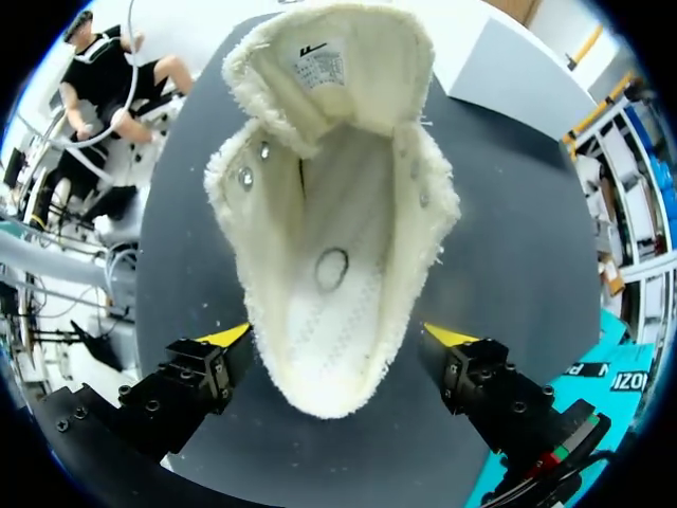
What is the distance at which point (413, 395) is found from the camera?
14.6cm

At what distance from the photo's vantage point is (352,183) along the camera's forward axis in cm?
17.2

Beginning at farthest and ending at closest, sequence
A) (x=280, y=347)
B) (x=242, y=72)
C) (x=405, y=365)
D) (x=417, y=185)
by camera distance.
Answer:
(x=405, y=365) > (x=280, y=347) > (x=417, y=185) > (x=242, y=72)

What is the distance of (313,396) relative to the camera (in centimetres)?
11.3

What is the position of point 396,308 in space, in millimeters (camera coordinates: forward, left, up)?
(99, -27, -27)

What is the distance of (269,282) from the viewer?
11.3 cm

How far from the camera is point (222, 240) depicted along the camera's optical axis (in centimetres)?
16.7

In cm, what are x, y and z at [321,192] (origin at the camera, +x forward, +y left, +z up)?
(16.9, 1.3, 4.5)

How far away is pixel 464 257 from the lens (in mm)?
172

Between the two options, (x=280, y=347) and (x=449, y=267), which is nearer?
(x=280, y=347)

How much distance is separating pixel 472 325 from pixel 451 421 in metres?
0.094

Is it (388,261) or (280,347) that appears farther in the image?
(388,261)

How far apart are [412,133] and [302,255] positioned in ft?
0.349

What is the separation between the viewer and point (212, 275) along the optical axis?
0.160 metres

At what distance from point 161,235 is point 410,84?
22.9 cm

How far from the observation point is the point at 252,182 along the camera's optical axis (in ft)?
0.293

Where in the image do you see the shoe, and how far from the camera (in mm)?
(333, 212), 165 mm
